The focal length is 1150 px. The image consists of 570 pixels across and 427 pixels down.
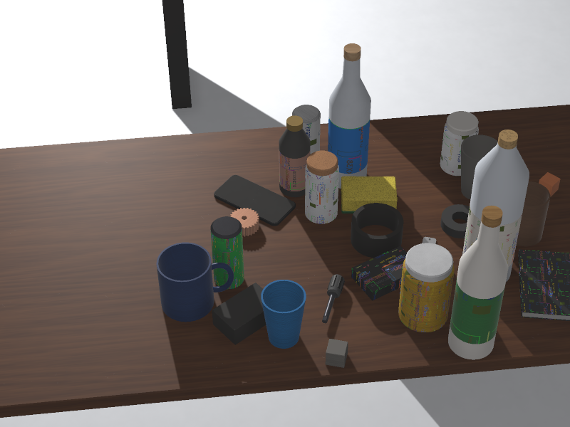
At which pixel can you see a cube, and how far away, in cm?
(336,353), 187.0 cm

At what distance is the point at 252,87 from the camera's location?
3471mm

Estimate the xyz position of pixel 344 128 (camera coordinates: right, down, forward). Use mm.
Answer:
(108, -154, 2092)

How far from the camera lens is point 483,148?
2.155m

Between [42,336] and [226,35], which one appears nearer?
[42,336]

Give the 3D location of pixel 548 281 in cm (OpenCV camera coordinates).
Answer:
(45.8, 11.8, 200.4)

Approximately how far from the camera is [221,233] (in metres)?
1.923

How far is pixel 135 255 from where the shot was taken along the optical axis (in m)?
2.072

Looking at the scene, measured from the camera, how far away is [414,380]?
267.7 centimetres

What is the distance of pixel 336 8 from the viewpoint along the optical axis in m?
3.768

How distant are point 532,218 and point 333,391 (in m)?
0.809

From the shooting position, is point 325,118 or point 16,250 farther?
point 325,118

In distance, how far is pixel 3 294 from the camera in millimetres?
2007

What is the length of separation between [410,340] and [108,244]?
575 mm

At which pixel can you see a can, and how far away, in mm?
(227, 250), 1939 mm

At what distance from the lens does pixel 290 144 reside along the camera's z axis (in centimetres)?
209.8

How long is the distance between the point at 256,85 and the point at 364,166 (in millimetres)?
1356

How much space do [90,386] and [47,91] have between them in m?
1.768

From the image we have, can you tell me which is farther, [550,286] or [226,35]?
[226,35]
